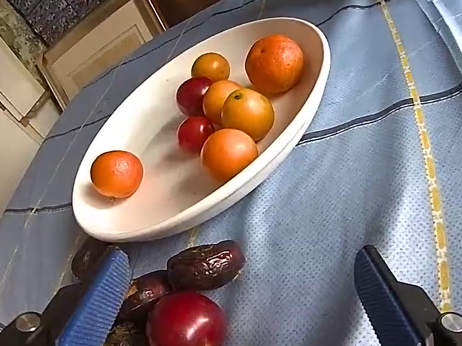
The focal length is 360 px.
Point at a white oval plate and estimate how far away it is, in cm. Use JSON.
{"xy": [175, 198], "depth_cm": 26.3}
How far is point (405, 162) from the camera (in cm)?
18.5
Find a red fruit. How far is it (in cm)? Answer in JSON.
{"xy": [187, 328], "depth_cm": 15.3}
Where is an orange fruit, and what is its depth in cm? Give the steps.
Location: (274, 65)
Edges: (249, 77), (301, 50)
Apparent size = sqrt((301 - 249)^2 + (77 - 50)^2) = 59 px
Physical size ≈ 4.5 cm
Distance = focal length * physical size / apparent size = 360 * 4.5 / 59 = 27.5 cm
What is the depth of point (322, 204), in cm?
19.8
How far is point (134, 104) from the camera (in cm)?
38.4
